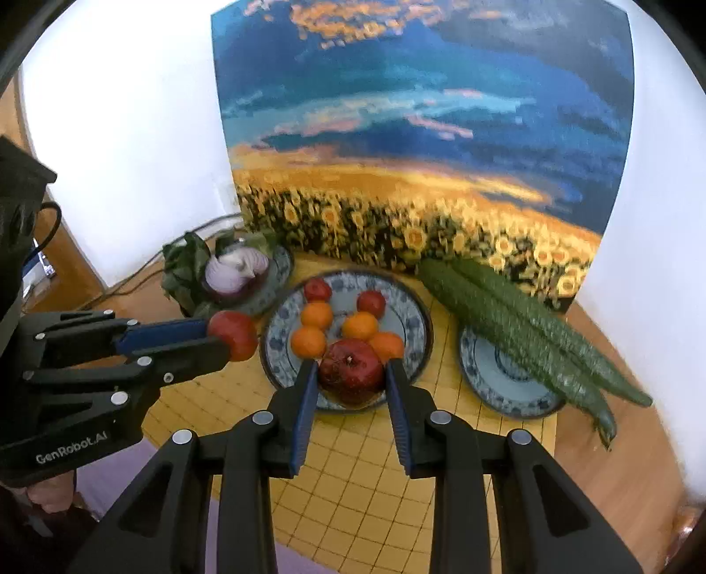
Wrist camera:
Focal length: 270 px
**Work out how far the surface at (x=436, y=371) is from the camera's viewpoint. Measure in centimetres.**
~24.9 centimetres

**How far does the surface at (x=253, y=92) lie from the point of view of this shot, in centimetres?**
~25.0 centimetres

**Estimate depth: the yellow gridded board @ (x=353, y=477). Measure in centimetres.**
~18.9 centimetres

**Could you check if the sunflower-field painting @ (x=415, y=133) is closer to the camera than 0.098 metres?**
no

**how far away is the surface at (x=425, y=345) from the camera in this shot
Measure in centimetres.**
~25.2 centimetres

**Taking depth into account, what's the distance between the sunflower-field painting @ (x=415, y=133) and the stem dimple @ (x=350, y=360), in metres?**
~0.229 metres

